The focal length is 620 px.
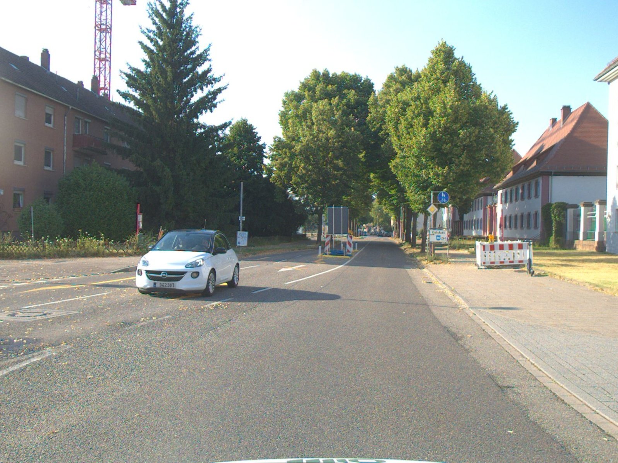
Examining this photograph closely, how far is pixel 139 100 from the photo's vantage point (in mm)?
44167

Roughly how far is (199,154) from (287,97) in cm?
2557

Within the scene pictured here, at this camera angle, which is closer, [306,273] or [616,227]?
[306,273]

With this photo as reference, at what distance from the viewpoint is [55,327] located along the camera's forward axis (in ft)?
30.6

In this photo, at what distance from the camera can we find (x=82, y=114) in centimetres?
4572

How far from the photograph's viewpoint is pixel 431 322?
11.2 metres

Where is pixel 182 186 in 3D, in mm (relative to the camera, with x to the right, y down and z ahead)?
(-8624, -2933, 42550)

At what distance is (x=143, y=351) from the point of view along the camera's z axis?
7.71 meters

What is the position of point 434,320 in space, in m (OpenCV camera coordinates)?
(2.29, 1.54, 11.39)

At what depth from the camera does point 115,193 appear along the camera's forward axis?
39574 millimetres

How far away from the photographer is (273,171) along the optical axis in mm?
56675

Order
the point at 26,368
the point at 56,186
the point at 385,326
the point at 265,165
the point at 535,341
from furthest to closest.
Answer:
the point at 265,165
the point at 56,186
the point at 385,326
the point at 535,341
the point at 26,368

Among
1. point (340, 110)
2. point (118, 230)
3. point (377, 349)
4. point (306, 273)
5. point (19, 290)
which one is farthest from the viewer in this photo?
point (340, 110)

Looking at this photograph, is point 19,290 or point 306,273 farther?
point 306,273

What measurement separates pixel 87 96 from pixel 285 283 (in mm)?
41439

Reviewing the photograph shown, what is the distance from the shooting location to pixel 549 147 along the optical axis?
212 feet

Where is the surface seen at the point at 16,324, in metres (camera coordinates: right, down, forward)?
(-4.55, 1.38, 9.65)

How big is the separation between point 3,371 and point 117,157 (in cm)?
3967

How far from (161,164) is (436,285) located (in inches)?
1010

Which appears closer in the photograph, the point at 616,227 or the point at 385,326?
the point at 385,326

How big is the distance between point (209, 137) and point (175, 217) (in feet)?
20.6

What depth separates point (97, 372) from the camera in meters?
6.57

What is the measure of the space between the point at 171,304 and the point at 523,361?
7.20 metres
